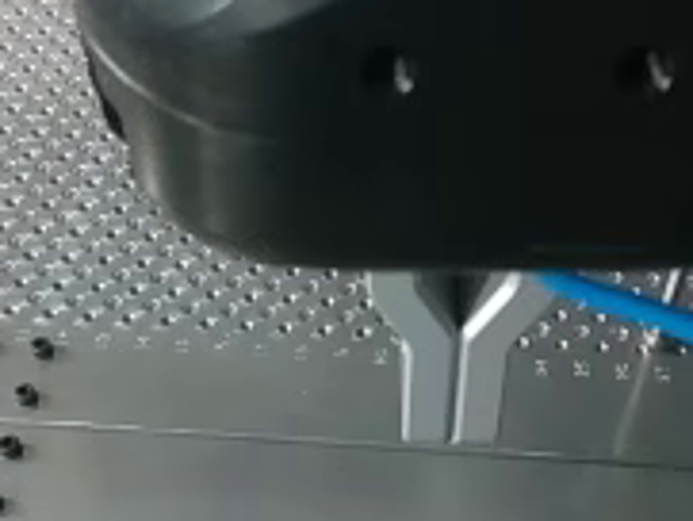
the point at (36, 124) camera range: 702mm
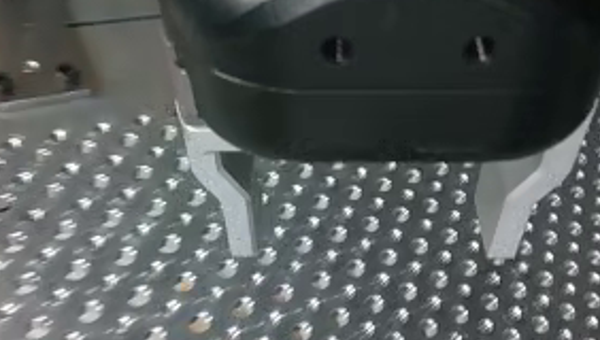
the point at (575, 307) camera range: 332mm
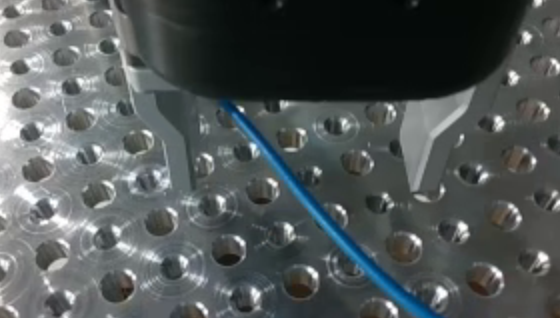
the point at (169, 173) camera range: 160mm
